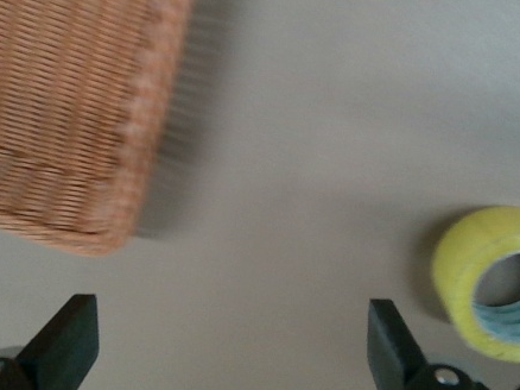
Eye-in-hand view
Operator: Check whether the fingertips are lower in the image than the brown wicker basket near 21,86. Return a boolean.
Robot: True
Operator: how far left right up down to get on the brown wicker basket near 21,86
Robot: Left by 7.3 inches, up by 3.7 inches
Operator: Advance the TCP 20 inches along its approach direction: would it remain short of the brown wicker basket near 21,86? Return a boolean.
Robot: False
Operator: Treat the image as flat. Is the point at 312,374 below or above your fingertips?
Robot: Below
